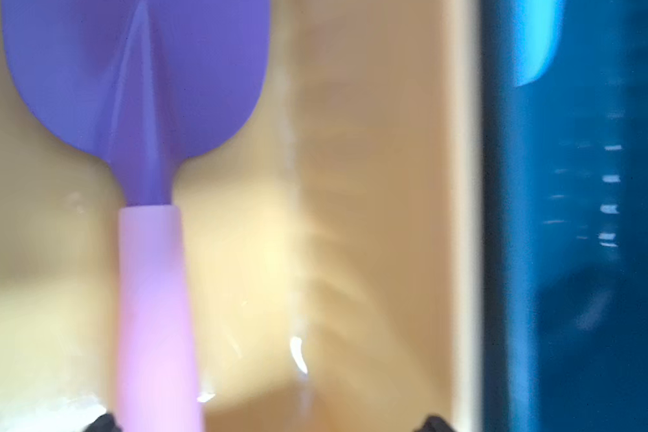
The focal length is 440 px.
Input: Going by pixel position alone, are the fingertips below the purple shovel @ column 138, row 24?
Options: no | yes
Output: yes
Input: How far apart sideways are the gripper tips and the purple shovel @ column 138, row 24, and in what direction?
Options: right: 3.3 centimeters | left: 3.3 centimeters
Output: left: 3.3 centimeters
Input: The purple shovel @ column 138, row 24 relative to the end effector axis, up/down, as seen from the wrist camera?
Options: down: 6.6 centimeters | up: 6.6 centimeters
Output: up: 6.6 centimeters
